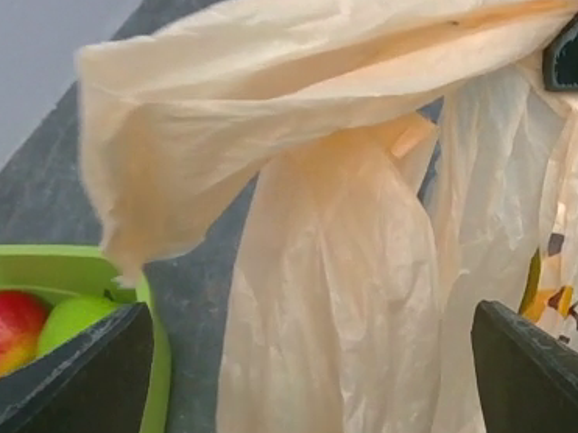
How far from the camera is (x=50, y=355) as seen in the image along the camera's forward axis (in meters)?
0.113

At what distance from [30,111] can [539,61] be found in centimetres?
60.9

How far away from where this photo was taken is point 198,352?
484mm

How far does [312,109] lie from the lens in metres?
0.133

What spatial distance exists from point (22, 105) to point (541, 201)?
60.8 centimetres

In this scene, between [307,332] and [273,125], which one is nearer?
[273,125]

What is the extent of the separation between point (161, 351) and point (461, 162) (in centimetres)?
31.2

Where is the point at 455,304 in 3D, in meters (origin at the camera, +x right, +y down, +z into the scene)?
(0.045, 0.024, 0.178)

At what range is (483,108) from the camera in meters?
0.178

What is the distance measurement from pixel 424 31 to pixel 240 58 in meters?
0.047

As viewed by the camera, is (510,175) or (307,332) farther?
(510,175)

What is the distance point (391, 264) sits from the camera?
0.489 feet

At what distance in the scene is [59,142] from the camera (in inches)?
26.33

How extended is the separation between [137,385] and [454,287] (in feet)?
0.283

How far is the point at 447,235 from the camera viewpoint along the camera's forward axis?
178 millimetres

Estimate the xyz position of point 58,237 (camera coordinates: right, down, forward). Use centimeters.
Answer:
(-20.0, 1.9, 59.6)

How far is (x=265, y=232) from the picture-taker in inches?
6.33

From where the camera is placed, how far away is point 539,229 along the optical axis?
0.181 meters

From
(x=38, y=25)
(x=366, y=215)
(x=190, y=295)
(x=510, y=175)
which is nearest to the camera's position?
(x=366, y=215)

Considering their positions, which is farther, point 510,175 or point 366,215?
point 510,175

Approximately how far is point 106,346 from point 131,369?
1.6 centimetres

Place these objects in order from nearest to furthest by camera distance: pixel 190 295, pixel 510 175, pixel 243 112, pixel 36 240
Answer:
pixel 243 112
pixel 510 175
pixel 190 295
pixel 36 240

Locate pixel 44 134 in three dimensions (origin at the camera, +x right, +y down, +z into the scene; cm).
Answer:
(-24.2, -8.1, 68.3)
